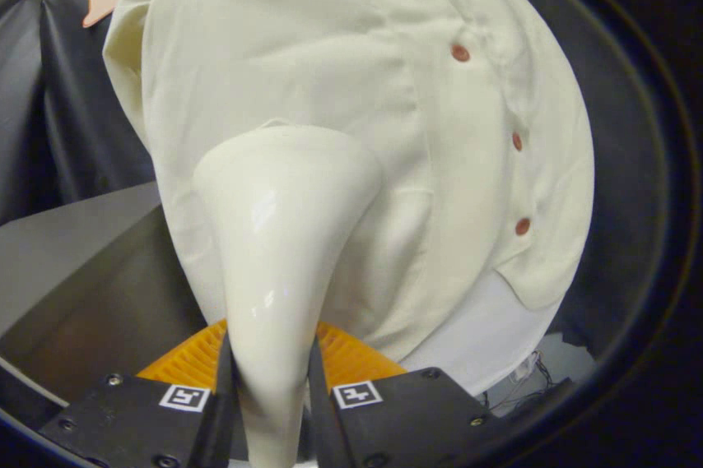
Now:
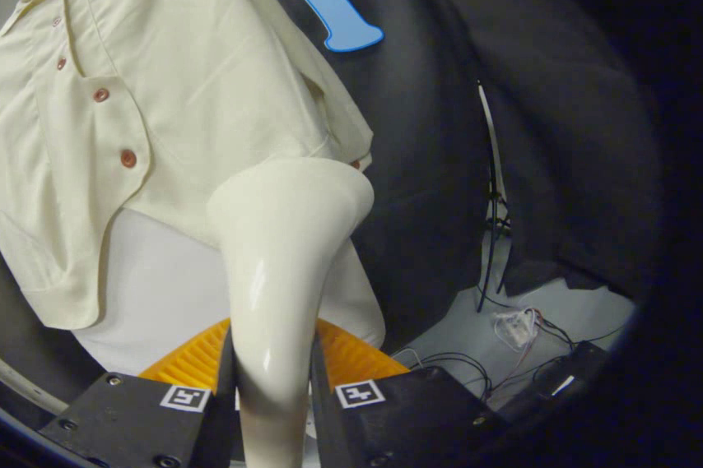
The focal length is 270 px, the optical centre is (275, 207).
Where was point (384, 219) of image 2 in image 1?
hidden
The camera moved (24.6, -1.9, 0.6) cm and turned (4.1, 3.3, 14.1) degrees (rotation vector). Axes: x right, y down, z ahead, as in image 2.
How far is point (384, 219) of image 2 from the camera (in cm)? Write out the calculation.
Same point in image 1: hidden, so can't triangulate
Estimated depth ≈ 54.3 cm
